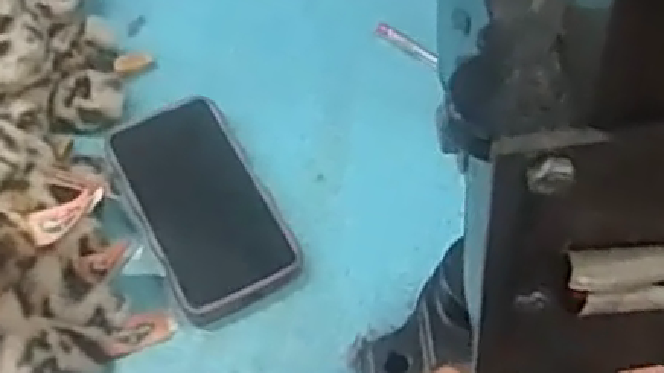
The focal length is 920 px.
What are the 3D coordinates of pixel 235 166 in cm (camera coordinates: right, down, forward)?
(-6.5, -1.3, 64.5)

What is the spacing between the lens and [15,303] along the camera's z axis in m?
0.55

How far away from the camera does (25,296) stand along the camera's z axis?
1.816 ft

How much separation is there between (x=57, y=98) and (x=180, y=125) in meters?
0.09

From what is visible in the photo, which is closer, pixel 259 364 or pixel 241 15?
pixel 259 364

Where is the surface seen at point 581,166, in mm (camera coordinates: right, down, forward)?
(56, -4, 203)

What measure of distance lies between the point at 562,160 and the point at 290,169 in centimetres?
45.4

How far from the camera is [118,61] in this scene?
702 mm

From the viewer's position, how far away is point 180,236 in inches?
24.67

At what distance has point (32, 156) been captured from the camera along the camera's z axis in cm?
60.3

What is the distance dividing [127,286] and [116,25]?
0.770 feet

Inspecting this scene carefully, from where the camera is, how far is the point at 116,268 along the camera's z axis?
0.59 m

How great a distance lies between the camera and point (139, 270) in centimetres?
60.6

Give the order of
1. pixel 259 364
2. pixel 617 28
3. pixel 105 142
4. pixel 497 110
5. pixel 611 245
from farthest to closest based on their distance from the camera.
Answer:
pixel 105 142 > pixel 259 364 > pixel 611 245 > pixel 497 110 > pixel 617 28

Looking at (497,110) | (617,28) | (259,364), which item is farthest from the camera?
(259,364)

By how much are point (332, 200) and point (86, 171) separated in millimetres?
163

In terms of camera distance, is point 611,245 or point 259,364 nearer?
point 611,245

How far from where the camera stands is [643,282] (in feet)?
0.75

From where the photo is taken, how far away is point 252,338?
0.57 meters

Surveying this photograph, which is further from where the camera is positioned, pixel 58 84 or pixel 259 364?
pixel 58 84

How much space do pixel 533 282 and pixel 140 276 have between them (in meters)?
0.40

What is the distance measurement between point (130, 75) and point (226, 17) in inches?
3.88

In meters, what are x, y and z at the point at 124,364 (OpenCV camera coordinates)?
(-0.124, 0.107, 0.570)
